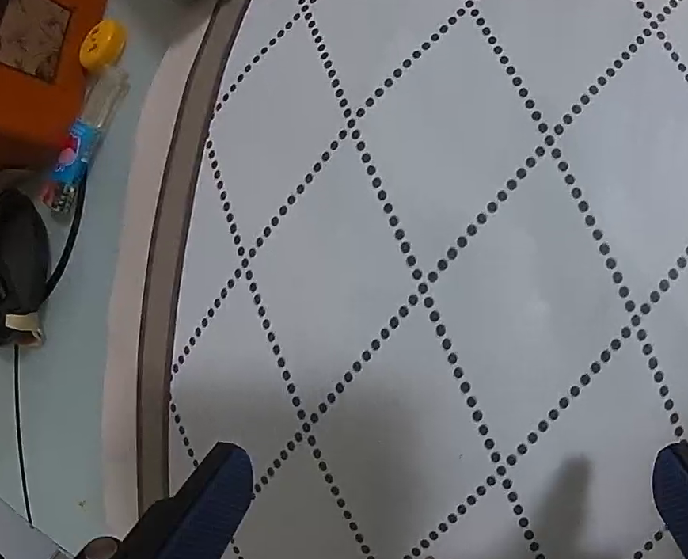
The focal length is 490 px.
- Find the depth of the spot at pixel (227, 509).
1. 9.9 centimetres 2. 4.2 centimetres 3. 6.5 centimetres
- 1.
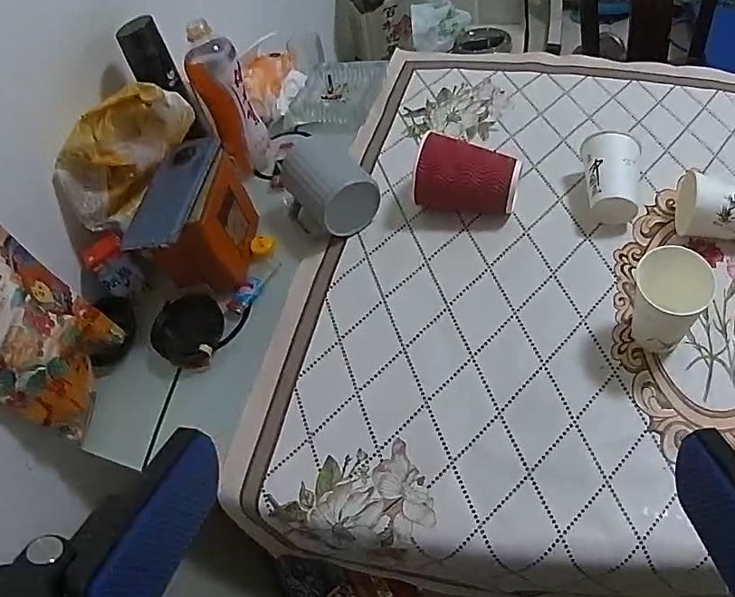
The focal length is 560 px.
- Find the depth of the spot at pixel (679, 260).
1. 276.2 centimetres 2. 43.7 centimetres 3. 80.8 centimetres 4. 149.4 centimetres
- 2.
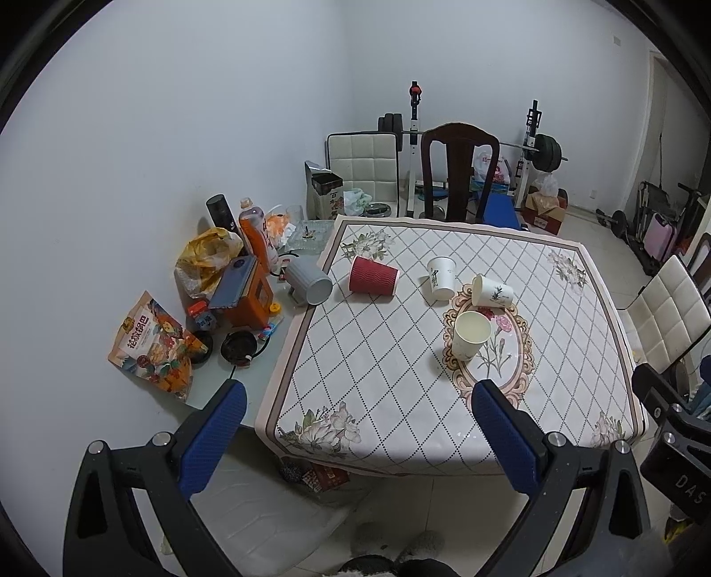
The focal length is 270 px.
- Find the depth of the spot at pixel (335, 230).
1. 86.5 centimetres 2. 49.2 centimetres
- 1.
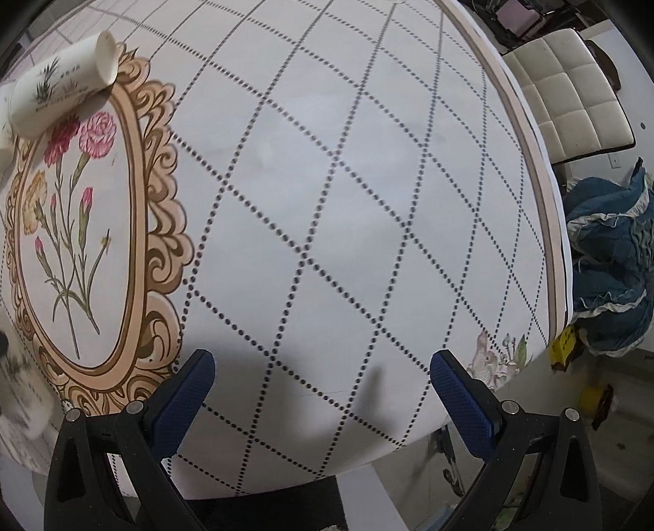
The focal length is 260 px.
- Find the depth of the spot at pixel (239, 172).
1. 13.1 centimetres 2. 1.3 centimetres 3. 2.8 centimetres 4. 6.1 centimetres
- 1.
